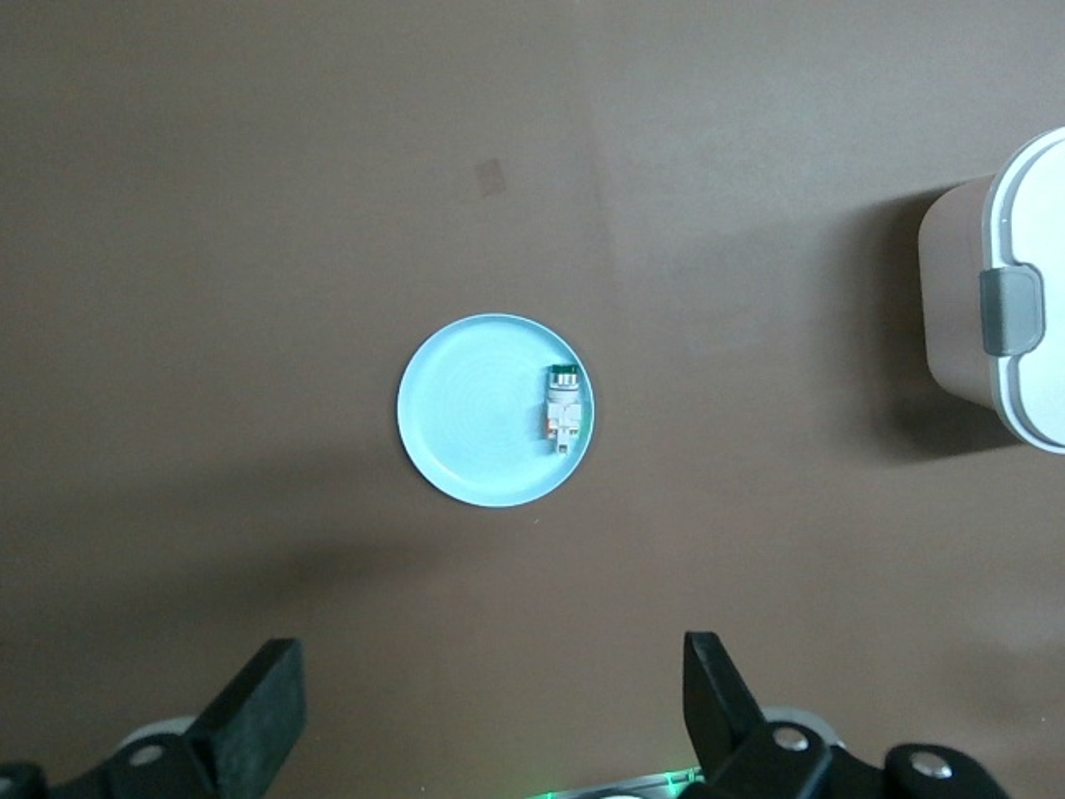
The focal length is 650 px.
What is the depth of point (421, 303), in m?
0.605
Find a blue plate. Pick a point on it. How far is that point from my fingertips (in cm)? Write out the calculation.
Where the fingertips would meet: at (497, 650), depth ≈ 16.4 cm
Blue plate: at (475, 382), depth ≈ 61.6 cm
Forward = object depth − fingertip depth = 61.6 − 16.4 = 45.2 cm
Right of the fingertips ≈ -5.0 cm
Down from the fingertips ≈ -8.5 cm
Distance = √(forward² + right² + down²) = √(45.2² + (-5.0)² + (-8.5)²) = 46.3 cm
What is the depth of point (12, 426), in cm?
62.0
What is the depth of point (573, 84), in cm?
57.2
